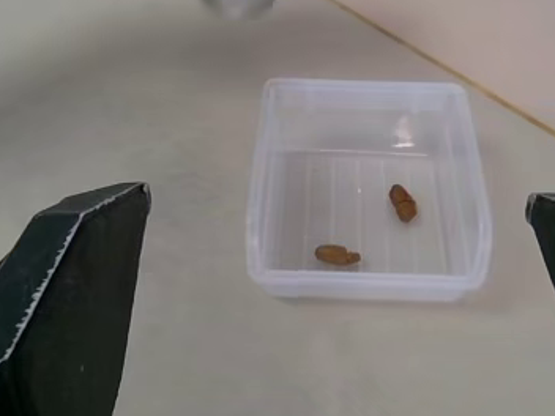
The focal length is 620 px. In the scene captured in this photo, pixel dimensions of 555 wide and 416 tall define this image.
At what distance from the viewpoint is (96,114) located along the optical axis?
1.175 feet

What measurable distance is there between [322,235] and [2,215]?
16.0 cm

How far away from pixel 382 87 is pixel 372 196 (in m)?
0.061

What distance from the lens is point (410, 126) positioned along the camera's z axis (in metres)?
0.348

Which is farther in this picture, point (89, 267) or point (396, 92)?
point (396, 92)

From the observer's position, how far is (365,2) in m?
0.430

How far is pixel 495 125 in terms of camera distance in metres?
0.351

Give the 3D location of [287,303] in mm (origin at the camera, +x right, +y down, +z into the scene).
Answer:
(5, 42, 285)

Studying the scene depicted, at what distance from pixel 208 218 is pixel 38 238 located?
23.9 centimetres

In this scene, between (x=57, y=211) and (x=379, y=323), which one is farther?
(x=379, y=323)

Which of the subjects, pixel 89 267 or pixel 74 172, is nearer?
pixel 89 267

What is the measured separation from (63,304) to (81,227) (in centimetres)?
1.0

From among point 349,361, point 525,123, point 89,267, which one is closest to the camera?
point 89,267

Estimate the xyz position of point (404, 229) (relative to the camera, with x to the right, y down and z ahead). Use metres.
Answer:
(0.062, 0.010, 0.308)

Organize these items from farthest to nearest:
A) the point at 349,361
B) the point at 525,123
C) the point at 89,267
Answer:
the point at 525,123 → the point at 349,361 → the point at 89,267

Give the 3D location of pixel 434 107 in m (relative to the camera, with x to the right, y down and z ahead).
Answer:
(0.087, -0.056, 0.340)

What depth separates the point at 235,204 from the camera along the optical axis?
1.046ft

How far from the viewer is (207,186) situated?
1.068ft

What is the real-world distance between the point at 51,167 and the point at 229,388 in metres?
0.157

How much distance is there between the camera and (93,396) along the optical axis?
79mm

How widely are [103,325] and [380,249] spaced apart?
229 millimetres

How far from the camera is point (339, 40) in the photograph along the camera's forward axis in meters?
0.403

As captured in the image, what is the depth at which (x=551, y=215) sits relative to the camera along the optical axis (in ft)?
0.320
